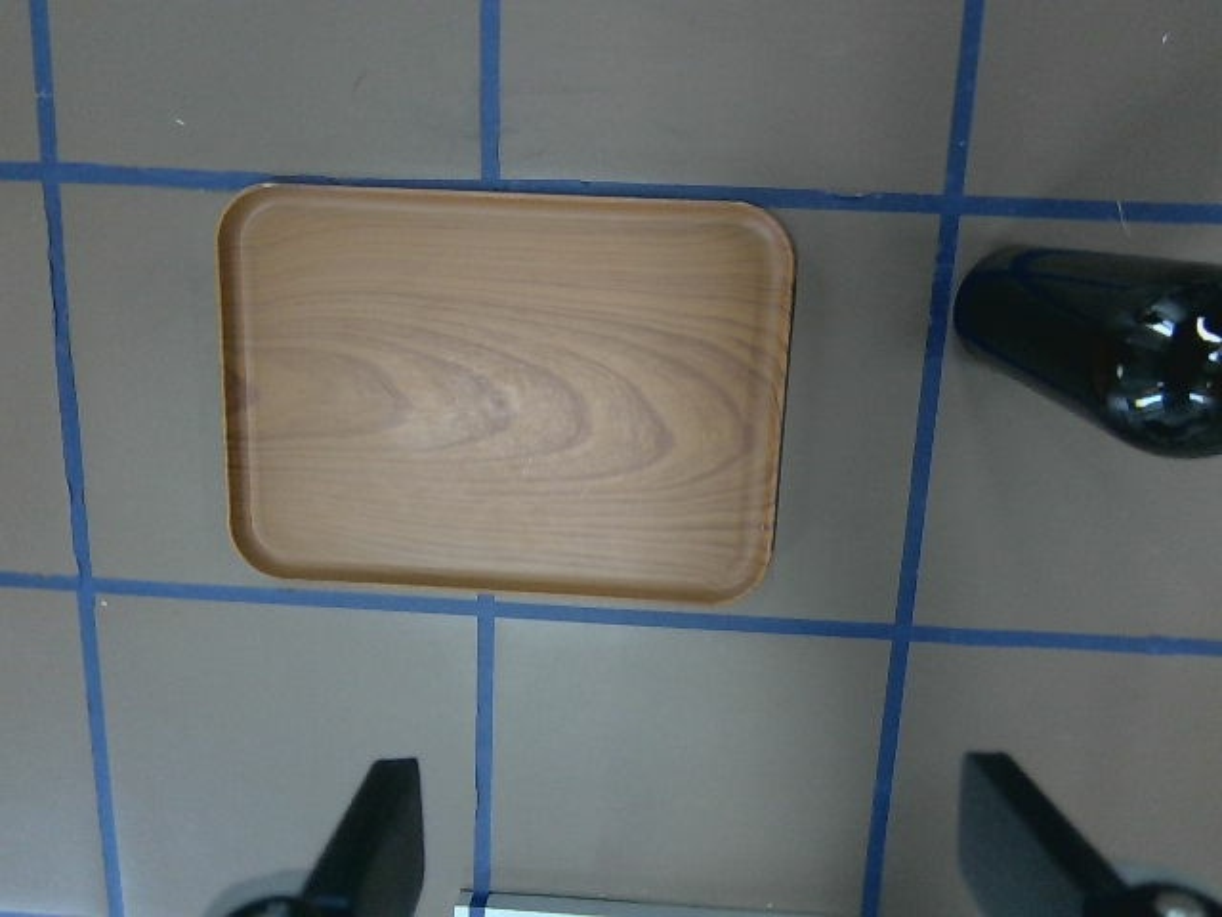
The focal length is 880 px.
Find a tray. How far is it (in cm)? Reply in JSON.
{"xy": [520, 392], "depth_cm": 49.1}
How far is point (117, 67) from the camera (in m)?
0.466
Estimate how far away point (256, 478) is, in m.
0.510
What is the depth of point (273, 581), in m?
0.523
